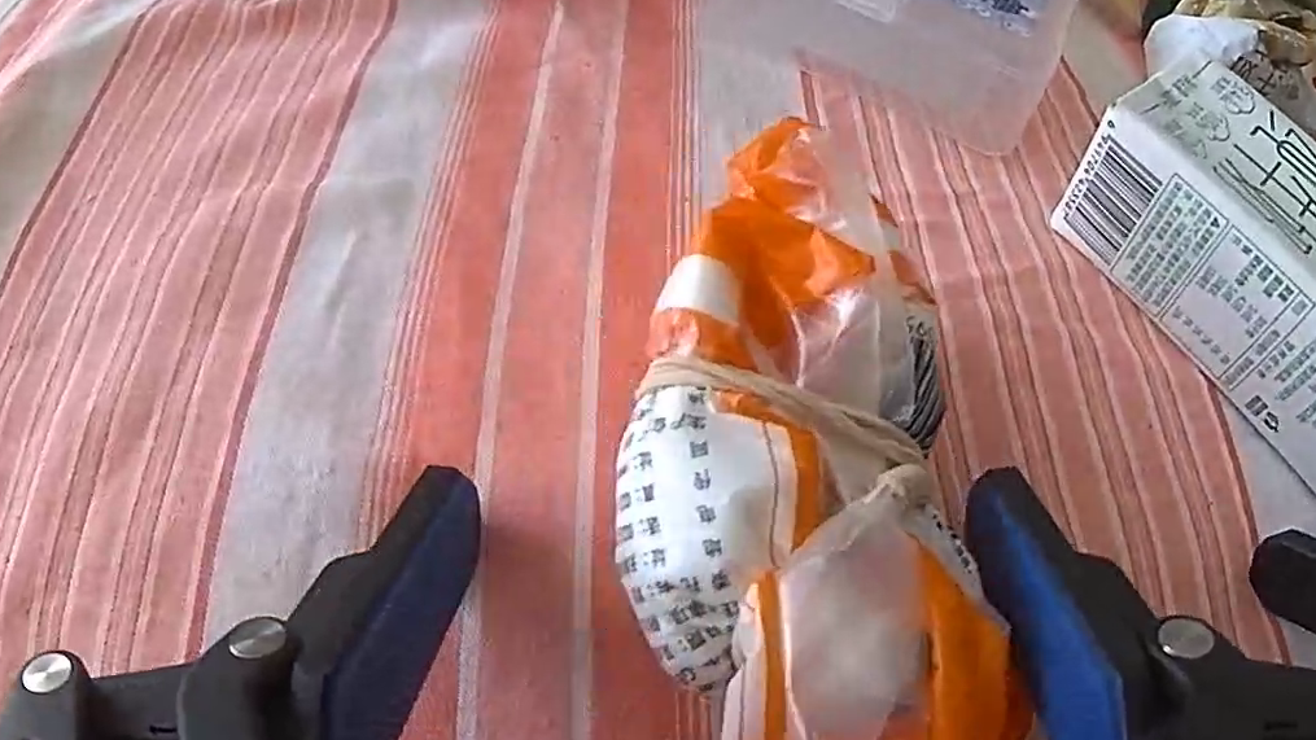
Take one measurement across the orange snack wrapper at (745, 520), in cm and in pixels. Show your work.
Physical span ≈ 4.1 cm
Edges: (616, 551), (932, 477)
Apparent span = √((932 − 616)² + (551 − 477)²) = 325 px
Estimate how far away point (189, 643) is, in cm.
9.6
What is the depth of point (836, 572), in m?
0.083
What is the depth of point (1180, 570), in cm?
12.1
